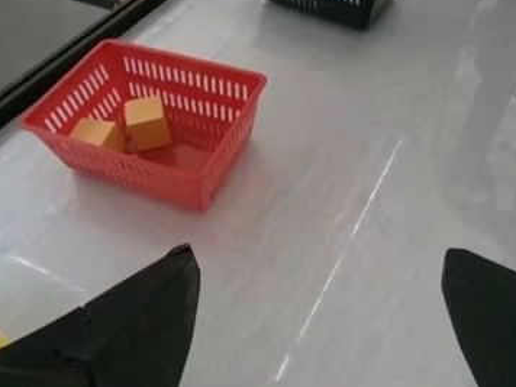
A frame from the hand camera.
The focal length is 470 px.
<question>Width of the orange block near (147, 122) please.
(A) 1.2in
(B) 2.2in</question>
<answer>A</answer>
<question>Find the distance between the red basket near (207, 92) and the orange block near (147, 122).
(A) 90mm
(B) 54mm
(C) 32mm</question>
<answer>B</answer>
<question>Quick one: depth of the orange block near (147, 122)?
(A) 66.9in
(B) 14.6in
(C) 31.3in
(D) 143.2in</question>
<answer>B</answer>
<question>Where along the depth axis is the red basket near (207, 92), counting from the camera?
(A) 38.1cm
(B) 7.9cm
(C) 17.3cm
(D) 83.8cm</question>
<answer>A</answer>
